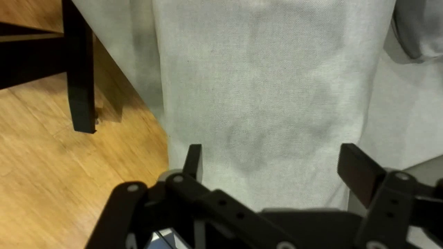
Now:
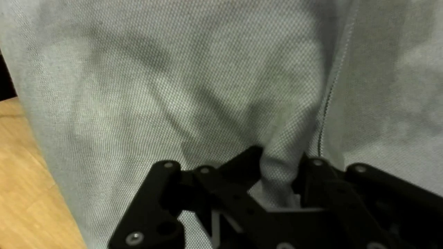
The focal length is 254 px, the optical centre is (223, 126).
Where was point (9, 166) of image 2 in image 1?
out of view
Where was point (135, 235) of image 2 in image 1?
on the gripper
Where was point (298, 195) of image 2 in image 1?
moved
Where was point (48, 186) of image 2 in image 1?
[1, 174]
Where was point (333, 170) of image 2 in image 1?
on the gripper
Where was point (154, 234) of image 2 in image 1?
on the gripper
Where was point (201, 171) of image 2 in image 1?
on the gripper
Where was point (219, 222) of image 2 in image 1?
on the gripper
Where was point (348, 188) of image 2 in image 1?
on the gripper
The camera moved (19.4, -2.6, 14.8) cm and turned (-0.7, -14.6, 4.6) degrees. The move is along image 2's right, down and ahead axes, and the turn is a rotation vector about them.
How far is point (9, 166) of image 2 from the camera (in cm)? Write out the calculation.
In image 1: out of view, so can't triangulate
Depth ≈ 130.8 cm
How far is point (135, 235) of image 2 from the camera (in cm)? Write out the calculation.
In image 1: it moves with the camera, so can't triangulate
Depth ≈ 8.3 cm
